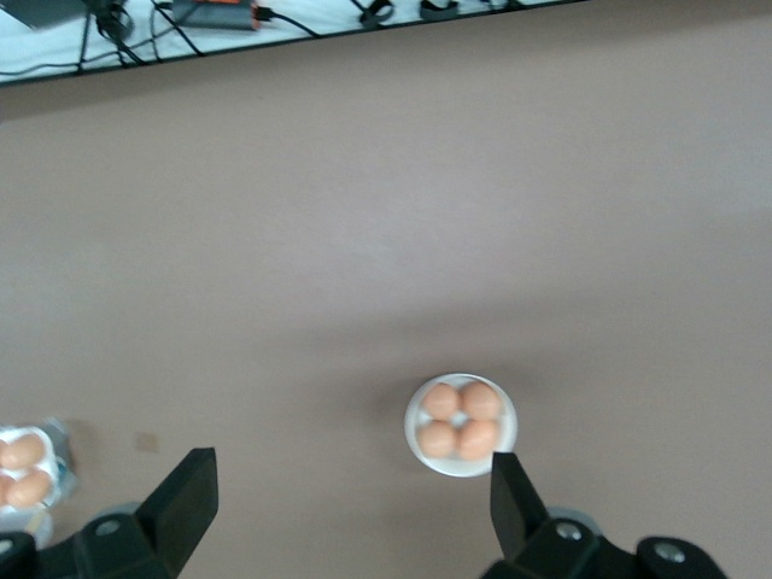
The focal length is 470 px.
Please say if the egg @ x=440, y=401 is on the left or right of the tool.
right
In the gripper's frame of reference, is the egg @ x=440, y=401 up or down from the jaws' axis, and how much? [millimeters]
down by 102 millimetres
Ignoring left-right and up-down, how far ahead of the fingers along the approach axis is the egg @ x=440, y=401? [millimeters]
344 millimetres
